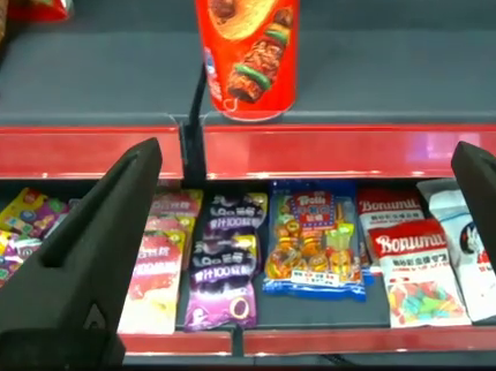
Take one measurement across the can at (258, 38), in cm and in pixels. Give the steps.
Physical size ≈ 6.2 cm
Opposite edges: (201, 38), (297, 38)
Apparent size = 297 − 201 = 96 px
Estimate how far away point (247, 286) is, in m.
0.599
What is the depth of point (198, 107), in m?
0.298
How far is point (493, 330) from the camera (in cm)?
58.7
